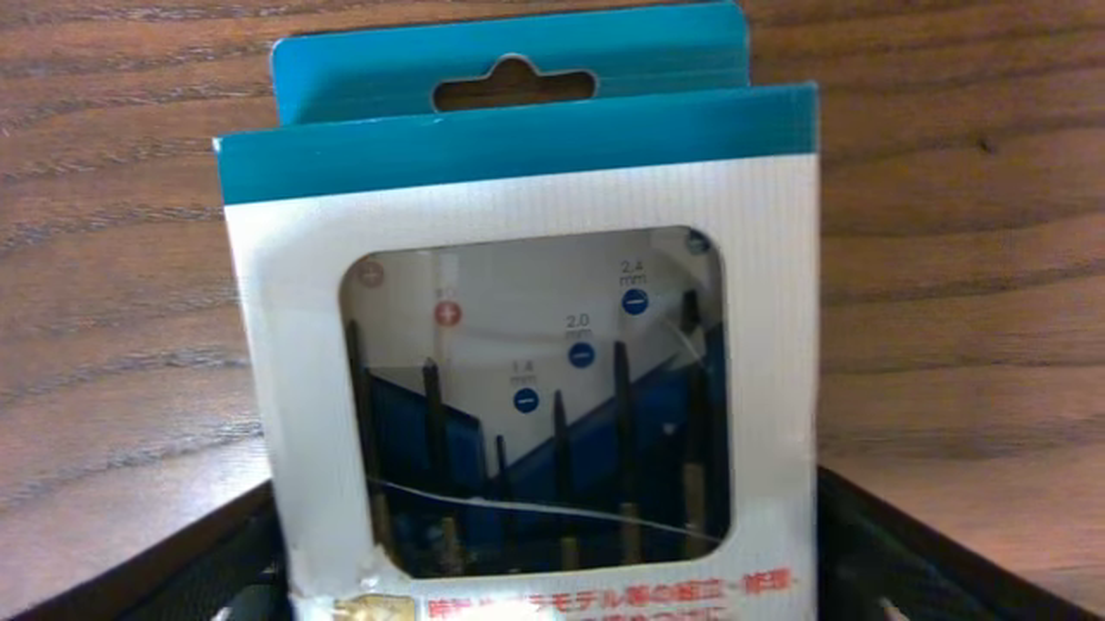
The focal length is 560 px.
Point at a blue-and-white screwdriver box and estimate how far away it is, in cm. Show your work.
Location: (527, 268)
Opposite edges: (244, 311), (815, 311)
Apparent span = 815 - 244 = 571 px
Physical span ≈ 7.1 cm
Distance from the camera = focal length × physical span / apparent span = 560 × 7.1 / 571 = 7.0 cm
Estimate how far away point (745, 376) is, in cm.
7.1
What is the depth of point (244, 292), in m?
0.068
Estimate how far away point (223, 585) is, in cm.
6.8
